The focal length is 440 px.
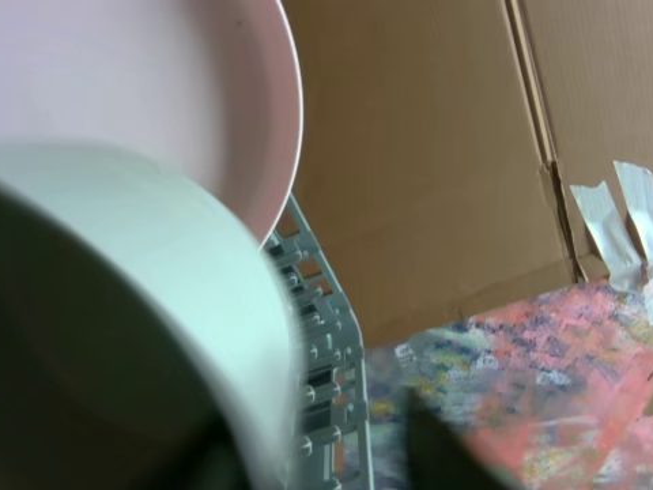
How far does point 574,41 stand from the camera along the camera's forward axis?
595 mm

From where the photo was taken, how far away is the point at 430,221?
2.307 feet

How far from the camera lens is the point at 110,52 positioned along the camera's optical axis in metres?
0.169

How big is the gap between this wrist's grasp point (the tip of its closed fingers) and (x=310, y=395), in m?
0.430

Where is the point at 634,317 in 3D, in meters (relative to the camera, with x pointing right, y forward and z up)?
(0.538, 0.756, -0.127)

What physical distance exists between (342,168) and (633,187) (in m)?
0.443

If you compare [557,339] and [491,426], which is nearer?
[557,339]

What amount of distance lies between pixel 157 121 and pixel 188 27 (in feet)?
0.125

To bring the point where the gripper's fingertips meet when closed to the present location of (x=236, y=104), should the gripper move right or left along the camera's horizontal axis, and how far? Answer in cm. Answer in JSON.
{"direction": "left", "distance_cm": 3.6}

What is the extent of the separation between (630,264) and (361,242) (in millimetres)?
439

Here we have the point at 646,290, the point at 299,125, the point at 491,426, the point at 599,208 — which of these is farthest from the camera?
the point at 491,426

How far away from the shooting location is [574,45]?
1.958 feet

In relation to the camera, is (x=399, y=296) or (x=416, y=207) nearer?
(x=416, y=207)

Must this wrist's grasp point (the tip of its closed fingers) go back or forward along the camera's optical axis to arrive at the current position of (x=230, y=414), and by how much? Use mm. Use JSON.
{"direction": "back", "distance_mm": 19}

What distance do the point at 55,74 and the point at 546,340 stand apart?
83.0 centimetres

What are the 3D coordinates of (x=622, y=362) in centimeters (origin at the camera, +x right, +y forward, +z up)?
(54.2, 79.3, -21.6)

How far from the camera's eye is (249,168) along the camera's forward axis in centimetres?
18.0

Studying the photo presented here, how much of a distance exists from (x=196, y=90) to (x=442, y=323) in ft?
2.219

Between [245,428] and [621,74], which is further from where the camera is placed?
[621,74]

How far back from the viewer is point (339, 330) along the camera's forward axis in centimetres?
58.4

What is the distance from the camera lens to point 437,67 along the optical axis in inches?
24.42

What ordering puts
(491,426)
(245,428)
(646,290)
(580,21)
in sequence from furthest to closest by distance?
(491,426)
(646,290)
(580,21)
(245,428)

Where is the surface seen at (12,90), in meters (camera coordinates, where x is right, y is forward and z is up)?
(-0.117, 0.165, 0.058)

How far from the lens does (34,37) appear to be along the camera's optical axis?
162mm

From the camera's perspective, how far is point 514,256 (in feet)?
2.348

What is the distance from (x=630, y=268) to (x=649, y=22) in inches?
14.40

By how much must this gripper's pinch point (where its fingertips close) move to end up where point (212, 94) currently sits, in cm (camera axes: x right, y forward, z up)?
(-4.6, 8.2, 9.4)
